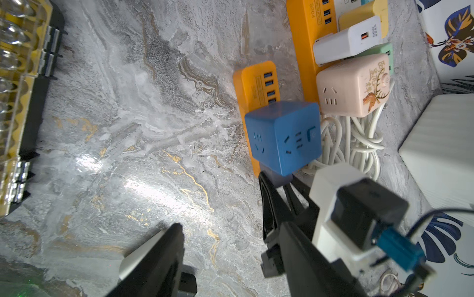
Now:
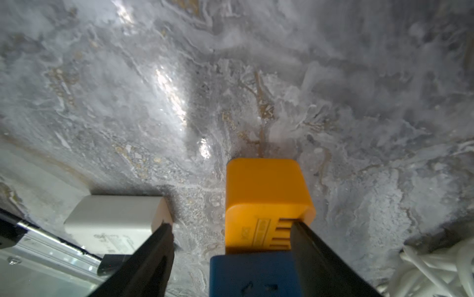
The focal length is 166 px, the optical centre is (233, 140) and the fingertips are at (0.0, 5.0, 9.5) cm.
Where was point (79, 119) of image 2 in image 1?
[108, 213]
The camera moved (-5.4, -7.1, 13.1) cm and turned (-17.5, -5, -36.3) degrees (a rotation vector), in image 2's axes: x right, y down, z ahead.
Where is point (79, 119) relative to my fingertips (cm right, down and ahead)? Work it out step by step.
Match in image 1: (108, 213)
Lens distortion: small
With the camera's turn undone = (108, 213) rotated by (17.5, 5, 36.3) degrees = (128, 84)
Parallax in x = 128 − 79 = 49 px
Pixels from centre = 128 − 233 = -105 px
Depth = (focal length × move right − pixels from centre × move ahead) / parallax = (166 × (-5.4) − (-105) × 13.1) / 49 = (-896.4 − (-1375.5)) / 49 = 479.1 / 49 = 9.8 cm
Right of the camera ≈ -9.1 cm
Down from the camera ≈ -1.1 cm
From the fingertips = (right, down, depth) − fingertips = (-9.1, -1.1, 9.8) − (0.0, 5.0, 9.5) = (-9.1, -6.1, 0.3) cm
Between the fingers? no
